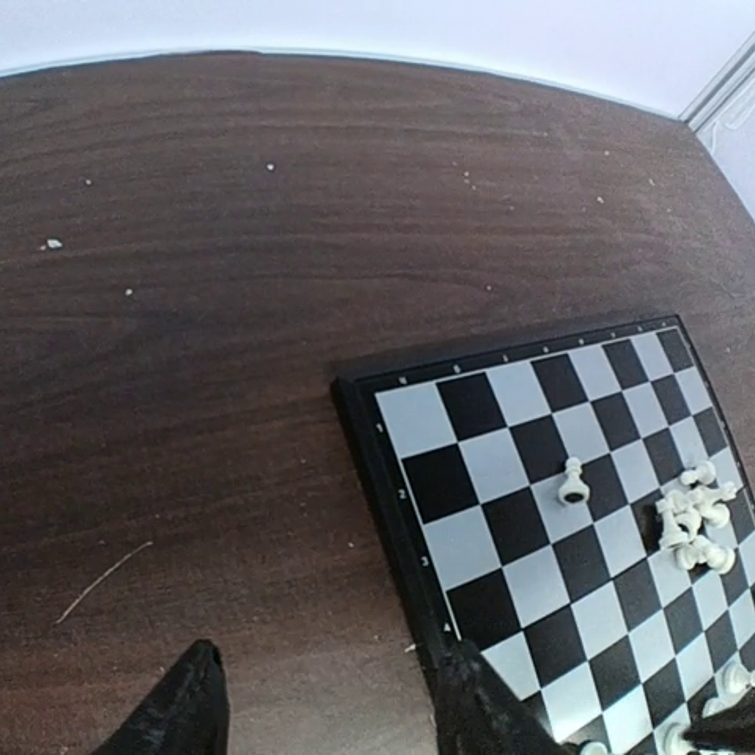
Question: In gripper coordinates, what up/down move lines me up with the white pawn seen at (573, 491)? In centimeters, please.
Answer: down by 5.8 centimeters

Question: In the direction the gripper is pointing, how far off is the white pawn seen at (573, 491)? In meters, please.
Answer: roughly 0.139 meters

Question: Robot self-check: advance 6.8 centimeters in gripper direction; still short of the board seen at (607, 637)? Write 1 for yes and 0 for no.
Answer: 1

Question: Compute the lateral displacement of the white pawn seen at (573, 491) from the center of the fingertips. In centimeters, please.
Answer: right by 12.0 centimeters

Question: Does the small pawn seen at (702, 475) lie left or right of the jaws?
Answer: right

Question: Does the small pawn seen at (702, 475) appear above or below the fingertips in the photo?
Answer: above

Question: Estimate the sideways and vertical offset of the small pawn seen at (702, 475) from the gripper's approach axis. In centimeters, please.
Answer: right by 23.1 centimeters, down by 7.3 centimeters

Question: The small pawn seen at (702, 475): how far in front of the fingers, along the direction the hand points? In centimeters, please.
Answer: roughly 16.6 centimeters

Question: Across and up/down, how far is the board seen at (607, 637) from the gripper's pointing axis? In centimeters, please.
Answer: right by 14.2 centimeters, down by 12.2 centimeters

